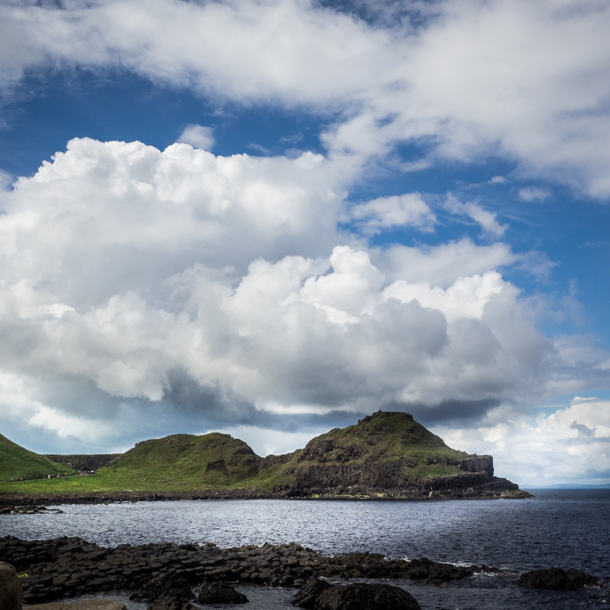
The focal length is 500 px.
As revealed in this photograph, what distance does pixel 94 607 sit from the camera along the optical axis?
26172mm

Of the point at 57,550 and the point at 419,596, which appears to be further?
the point at 57,550

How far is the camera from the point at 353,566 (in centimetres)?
5203

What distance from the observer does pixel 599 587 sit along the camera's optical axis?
153ft

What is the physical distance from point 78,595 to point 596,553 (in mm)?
66360

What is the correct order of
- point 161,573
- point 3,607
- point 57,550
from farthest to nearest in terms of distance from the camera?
point 57,550
point 161,573
point 3,607

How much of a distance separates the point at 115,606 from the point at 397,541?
207ft

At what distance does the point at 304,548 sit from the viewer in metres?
65.6

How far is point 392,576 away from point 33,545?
149 feet

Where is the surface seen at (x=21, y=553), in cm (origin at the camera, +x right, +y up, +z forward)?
(-3342, -2923, 5834)

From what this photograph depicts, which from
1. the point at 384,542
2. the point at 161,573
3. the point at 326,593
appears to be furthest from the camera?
the point at 384,542

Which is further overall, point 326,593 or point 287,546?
point 287,546

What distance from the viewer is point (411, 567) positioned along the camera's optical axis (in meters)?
52.2

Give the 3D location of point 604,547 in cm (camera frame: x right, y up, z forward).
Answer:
(4535, -3672, 7500)

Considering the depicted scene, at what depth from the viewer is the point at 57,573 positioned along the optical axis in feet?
153

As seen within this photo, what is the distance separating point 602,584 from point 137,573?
44.8 m

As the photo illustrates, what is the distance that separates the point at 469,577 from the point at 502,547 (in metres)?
27.3

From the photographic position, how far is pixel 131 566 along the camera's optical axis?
4934cm

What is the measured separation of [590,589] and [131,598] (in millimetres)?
40946

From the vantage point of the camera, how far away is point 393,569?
51500mm

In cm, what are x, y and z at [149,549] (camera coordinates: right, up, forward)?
(-1844, -2901, 5872)

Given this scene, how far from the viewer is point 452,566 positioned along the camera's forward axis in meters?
52.8

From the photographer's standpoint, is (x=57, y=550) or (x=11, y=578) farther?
(x=57, y=550)
